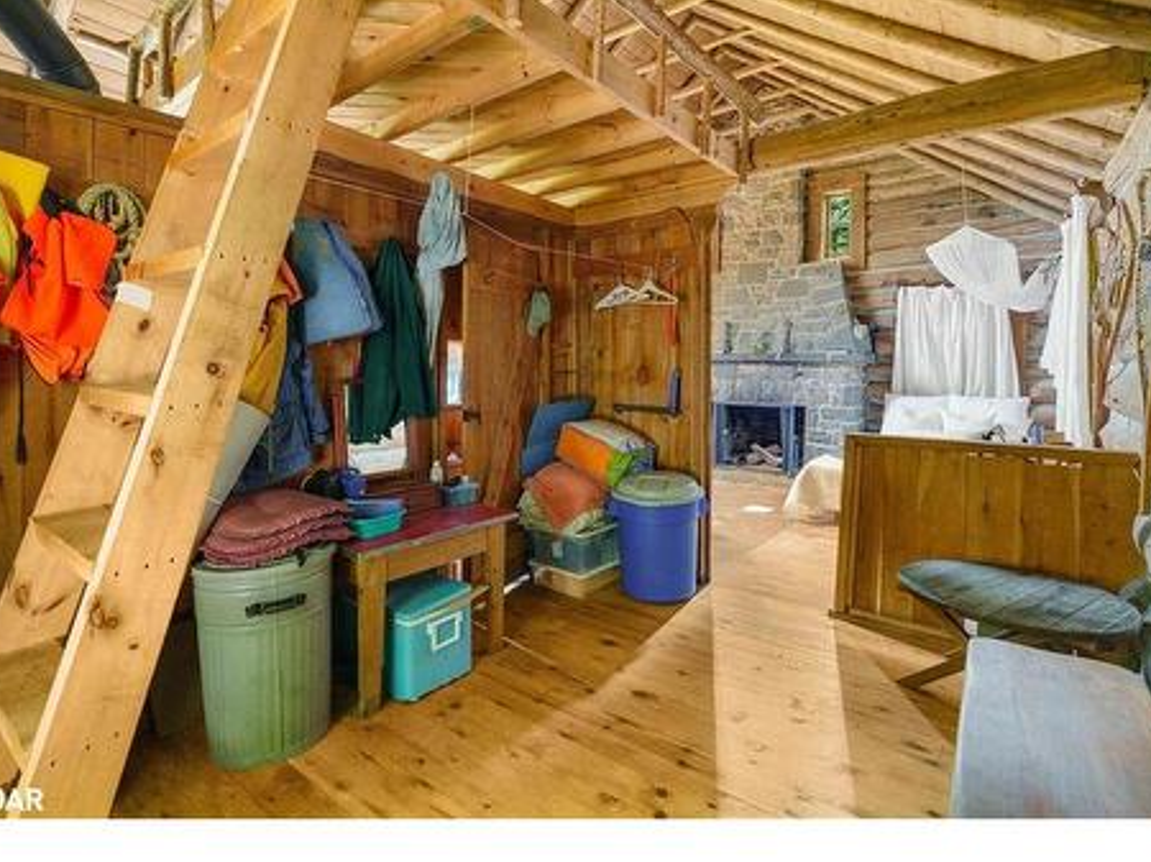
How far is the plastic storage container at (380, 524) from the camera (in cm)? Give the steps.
Edges: (350, 529), (404, 522)
Actual size ≈ 20.8 cm
Apparent size = √((404 - 350)² + (529 - 522)²) = 54 px
Focal length ≈ 580 px
Distance from the camera = focal length × actual size / apparent size = 580 × 20.8 / 54 = 223.4 cm
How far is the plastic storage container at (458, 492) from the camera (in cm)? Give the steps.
Edges: (442, 492), (479, 492)
Actual size ≈ 18.2 cm
Apparent size = 479 - 442 = 37 px
Distance from the camera = focal length × actual size / apparent size = 580 × 18.2 / 37 = 285.3 cm
